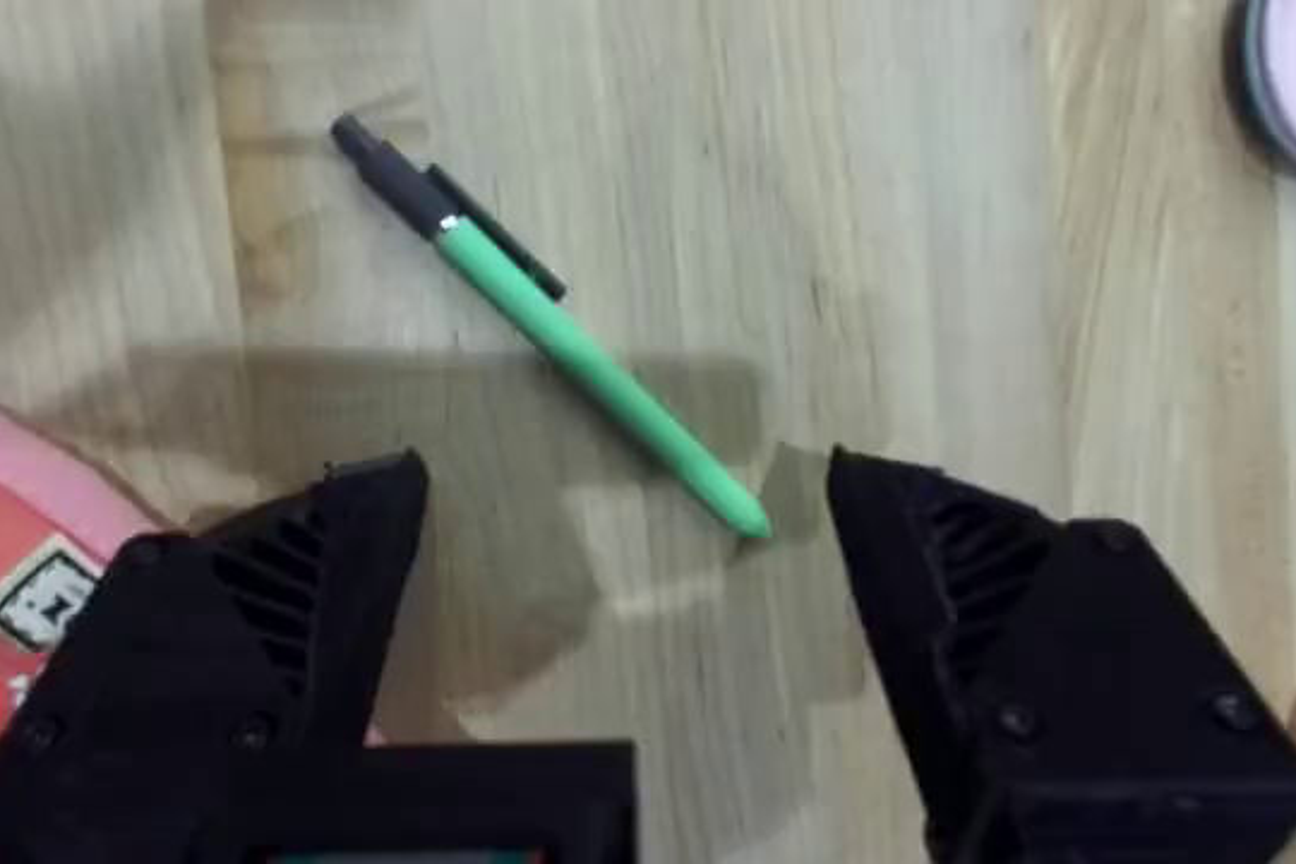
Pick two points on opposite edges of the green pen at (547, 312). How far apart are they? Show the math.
True size ~ 14.3 cm
Edge pixels: (342, 119), (770, 522)
Apparent size = sqrt((770 - 342)**2 + (522 - 119)**2) = 588 px
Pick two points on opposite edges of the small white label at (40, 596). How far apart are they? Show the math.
True size ~ 2.0 cm
Edge pixels: (7, 634), (81, 551)
Apparent size = sqrt((81 - 7)**2 + (634 - 551)**2) = 111 px
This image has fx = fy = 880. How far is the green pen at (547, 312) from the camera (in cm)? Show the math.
Depth = focal length * true size / apparent size = 880 * 14.3 / 588 = 21.4 cm
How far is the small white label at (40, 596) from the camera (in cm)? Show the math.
Depth = focal length * true size / apparent size = 880 * 2.0 / 111 = 15.9 cm
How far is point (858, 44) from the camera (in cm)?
24.1
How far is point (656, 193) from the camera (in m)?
0.225
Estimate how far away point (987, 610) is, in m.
0.134
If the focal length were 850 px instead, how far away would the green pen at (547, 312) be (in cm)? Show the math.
Depth = focal length * true size / apparent size = 850 * 14.3 / 588 = 20.7 cm
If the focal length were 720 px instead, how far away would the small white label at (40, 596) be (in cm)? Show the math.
Depth = focal length * true size / apparent size = 720 * 2.0 / 111 = 13.0 cm
